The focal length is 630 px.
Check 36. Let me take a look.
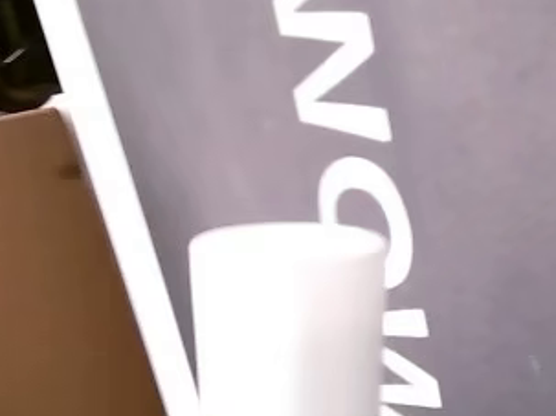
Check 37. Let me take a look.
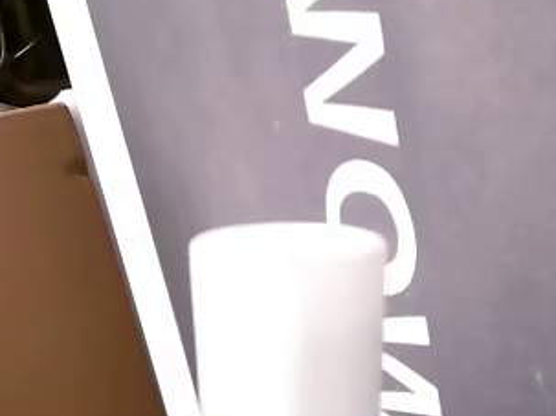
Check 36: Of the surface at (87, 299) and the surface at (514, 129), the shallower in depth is the surface at (514, 129).
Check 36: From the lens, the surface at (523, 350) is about 14 centimeters away.
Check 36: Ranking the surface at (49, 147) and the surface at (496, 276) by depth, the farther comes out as the surface at (49, 147).
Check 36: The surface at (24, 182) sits 49 centimeters from the camera.
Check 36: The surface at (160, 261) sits 35 centimeters from the camera.
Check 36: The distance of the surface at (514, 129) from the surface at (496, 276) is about 3 centimeters.
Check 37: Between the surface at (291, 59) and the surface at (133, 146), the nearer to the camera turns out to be the surface at (291, 59).
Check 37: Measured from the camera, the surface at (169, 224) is 32 centimeters away.
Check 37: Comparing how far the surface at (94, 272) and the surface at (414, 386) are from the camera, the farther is the surface at (94, 272).
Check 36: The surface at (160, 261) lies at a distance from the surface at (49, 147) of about 20 centimeters.
